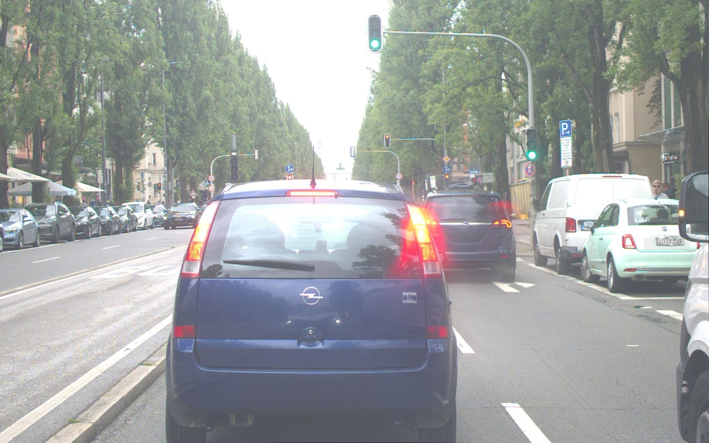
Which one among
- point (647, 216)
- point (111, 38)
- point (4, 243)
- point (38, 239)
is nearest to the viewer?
point (647, 216)

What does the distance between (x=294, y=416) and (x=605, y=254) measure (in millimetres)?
15194

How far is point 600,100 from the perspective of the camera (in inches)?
1848

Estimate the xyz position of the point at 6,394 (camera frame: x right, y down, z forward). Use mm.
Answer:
(-2515, 1285, 9194)

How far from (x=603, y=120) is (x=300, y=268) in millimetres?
40897

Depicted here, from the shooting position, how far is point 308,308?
6.80 m

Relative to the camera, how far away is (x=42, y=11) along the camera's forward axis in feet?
229

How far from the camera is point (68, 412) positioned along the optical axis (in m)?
8.44

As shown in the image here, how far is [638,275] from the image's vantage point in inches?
770

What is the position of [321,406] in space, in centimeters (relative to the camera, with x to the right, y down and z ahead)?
(-16, 101, 678)

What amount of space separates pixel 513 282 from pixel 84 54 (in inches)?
2057

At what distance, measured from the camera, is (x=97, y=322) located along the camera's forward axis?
14.3 meters

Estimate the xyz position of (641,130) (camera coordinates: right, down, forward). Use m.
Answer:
(16.73, -4.95, 73.20)

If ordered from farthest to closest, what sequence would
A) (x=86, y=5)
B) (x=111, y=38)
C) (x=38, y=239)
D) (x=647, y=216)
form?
(x=111, y=38), (x=86, y=5), (x=38, y=239), (x=647, y=216)

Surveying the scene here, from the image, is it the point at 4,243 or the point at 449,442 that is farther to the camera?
the point at 4,243

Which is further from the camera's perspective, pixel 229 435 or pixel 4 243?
pixel 4 243

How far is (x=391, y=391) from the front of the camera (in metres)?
6.80

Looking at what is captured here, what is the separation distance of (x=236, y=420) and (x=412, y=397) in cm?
96

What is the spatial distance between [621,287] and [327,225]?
36.0ft

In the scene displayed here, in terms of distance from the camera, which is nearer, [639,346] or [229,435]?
[229,435]

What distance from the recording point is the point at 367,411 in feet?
22.3

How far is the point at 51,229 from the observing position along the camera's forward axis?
4650 cm

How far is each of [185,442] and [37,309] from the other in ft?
31.6
